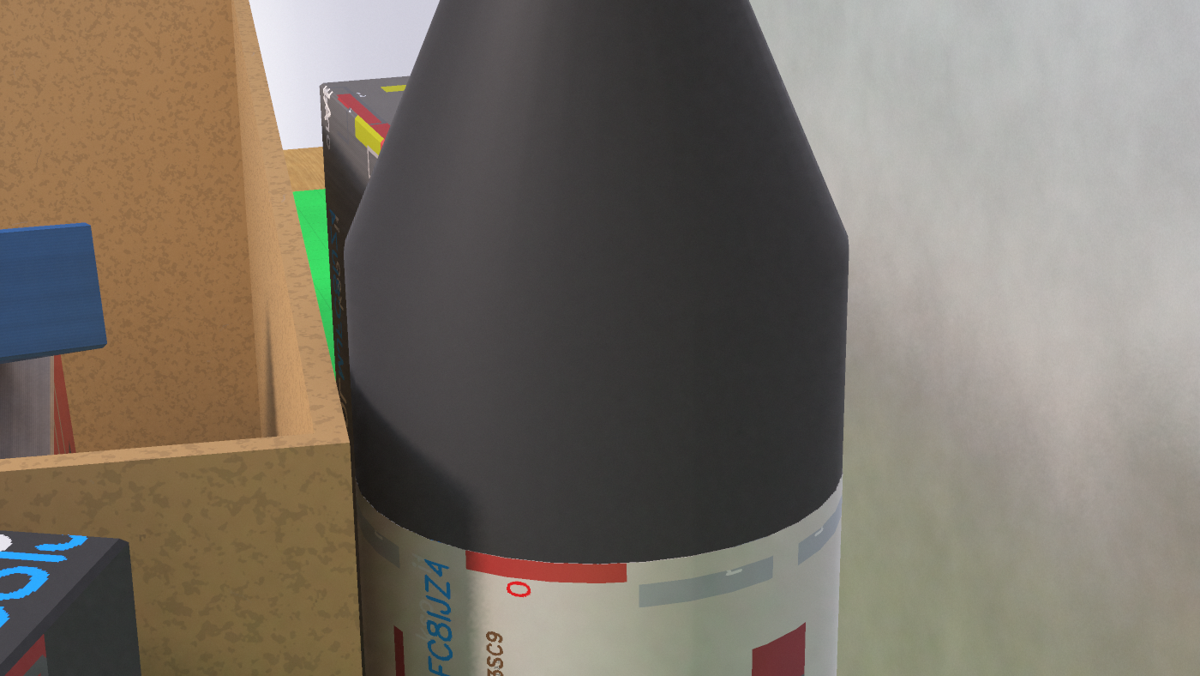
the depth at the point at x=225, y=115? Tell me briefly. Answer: The depth of the point at x=225, y=115 is 655 mm.
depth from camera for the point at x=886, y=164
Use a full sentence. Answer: In camera coordinates, the point at x=886, y=164 has a depth of 861 mm.
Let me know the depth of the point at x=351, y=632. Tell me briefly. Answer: The depth at the point at x=351, y=632 is 285 mm.
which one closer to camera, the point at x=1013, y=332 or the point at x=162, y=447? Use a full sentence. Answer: Of the point at x=1013, y=332 and the point at x=162, y=447, the one in front from the camera's view is the point at x=162, y=447.
